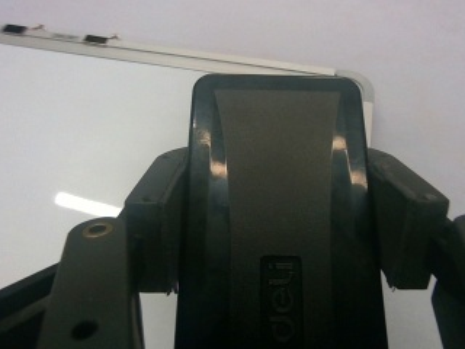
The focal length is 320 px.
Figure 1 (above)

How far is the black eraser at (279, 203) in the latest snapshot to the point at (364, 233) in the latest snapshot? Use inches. Close to 0.9 inches.
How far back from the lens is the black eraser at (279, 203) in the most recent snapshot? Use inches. Close to 3.1 inches.
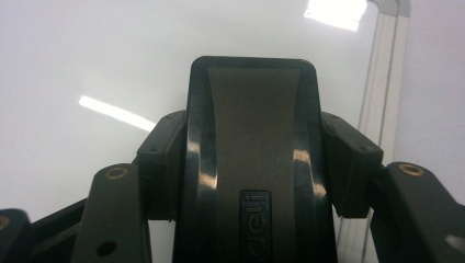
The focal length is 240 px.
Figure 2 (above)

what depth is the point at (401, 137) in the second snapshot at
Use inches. Maybe 4.9 inches.
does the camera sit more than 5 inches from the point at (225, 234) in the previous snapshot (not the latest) Nope
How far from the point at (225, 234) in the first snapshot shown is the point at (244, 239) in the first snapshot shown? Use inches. Looks like 0.2 inches.
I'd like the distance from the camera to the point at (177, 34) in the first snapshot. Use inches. Somewhere near 10.1 inches.
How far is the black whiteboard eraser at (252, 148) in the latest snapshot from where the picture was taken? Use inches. 3.1 inches or so.
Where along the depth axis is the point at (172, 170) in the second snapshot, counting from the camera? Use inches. 2.9 inches or so.
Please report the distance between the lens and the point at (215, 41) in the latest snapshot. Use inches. Depth: 5.4 inches.
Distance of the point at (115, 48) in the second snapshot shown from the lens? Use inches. Depth: 5.3 inches.
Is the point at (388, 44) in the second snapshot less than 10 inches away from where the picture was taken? Yep
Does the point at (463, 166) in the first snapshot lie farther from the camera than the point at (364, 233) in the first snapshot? Yep
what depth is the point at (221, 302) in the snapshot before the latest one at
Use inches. I'd estimate 2.8 inches.
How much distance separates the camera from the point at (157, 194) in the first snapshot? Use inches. 2.9 inches, roughly.
